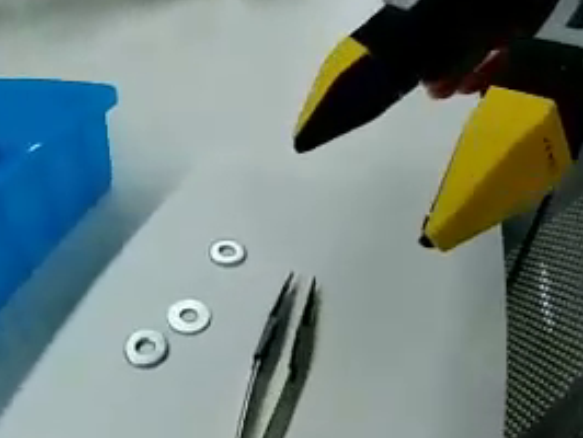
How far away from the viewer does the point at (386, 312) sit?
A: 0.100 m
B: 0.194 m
B
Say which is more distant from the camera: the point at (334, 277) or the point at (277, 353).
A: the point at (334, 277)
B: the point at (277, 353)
A
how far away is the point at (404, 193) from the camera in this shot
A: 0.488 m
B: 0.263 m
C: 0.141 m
B
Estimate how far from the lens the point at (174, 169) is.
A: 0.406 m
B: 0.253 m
B
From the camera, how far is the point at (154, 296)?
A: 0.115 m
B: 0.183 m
B
